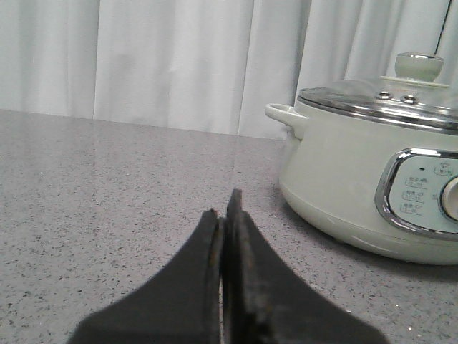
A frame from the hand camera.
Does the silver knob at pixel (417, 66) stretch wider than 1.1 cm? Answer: Yes
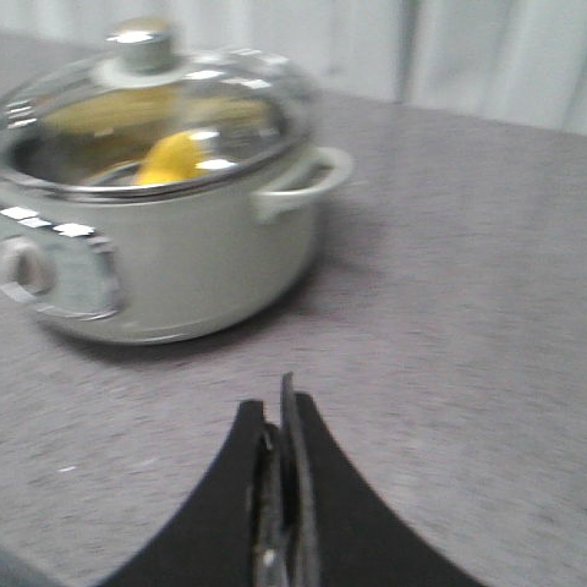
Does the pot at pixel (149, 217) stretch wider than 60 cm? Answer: No
